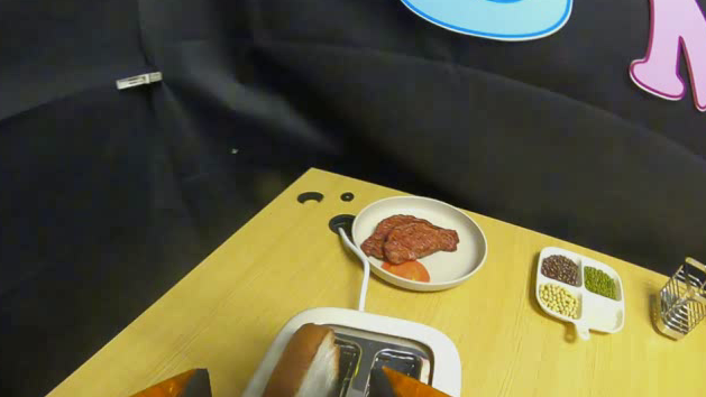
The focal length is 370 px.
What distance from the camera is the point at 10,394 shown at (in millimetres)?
395

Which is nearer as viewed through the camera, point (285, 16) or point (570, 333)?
point (570, 333)

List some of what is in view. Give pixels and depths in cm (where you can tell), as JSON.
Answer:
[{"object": "little wire holder", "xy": [682, 298]}, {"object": "white plate", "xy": [464, 262], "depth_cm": 51.3}, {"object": "wooden table", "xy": [559, 386], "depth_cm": 32.3}]

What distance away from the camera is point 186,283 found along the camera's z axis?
45.3 centimetres

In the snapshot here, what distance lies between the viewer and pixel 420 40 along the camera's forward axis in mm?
548

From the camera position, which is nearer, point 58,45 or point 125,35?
point 58,45

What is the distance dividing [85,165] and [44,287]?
286 millimetres

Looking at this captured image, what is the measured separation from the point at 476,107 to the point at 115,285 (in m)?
0.81

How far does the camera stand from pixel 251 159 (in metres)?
0.81

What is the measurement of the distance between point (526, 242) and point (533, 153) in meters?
0.17

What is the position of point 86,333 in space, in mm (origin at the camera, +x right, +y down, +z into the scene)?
(-565, 326, 587)

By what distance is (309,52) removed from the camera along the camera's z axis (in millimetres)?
625

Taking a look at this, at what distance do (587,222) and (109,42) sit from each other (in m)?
0.97

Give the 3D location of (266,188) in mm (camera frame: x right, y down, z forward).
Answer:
(-198, -27, 835)

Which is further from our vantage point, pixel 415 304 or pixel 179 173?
pixel 179 173

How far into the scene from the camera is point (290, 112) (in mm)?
723

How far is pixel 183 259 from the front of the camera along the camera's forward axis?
0.81 m

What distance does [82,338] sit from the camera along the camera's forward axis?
57.5 cm
